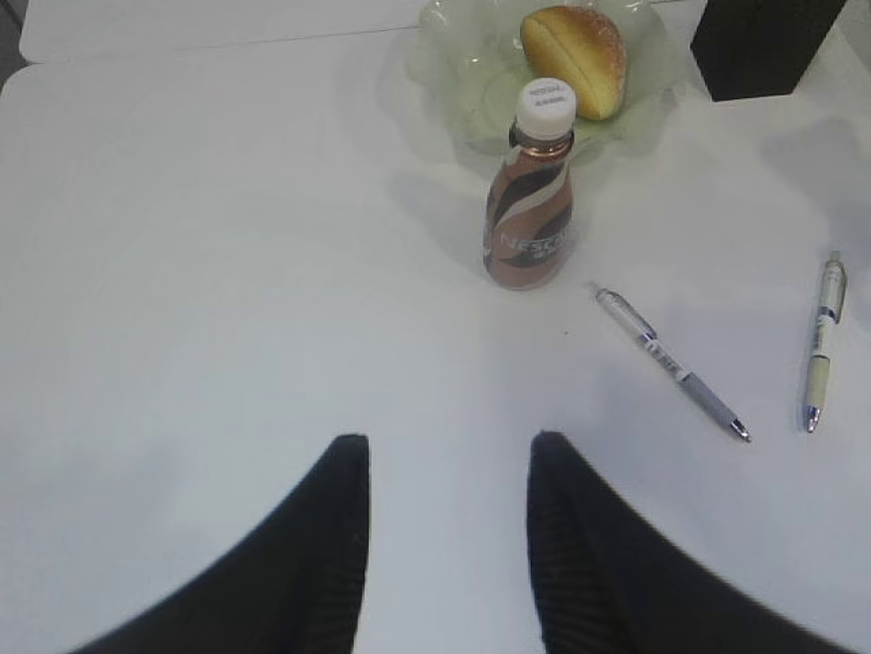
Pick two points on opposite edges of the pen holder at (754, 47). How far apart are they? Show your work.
Real size ≈ 10.0 cm
Edge pixels: (692, 50), (817, 50)
Size in pixels = 817 - 692 = 125 px
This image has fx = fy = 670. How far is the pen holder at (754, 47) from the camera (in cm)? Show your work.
Distance from the camera = focal length · real size / size in pixels = 670 · 10.0 / 125 = 53.6 cm
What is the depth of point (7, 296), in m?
0.50
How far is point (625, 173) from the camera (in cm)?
54.2
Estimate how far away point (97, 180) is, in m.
0.55
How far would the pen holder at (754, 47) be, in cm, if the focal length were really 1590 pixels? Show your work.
Distance from the camera = focal length · real size / size in pixels = 1590 · 10.0 / 125 = 127.2 cm
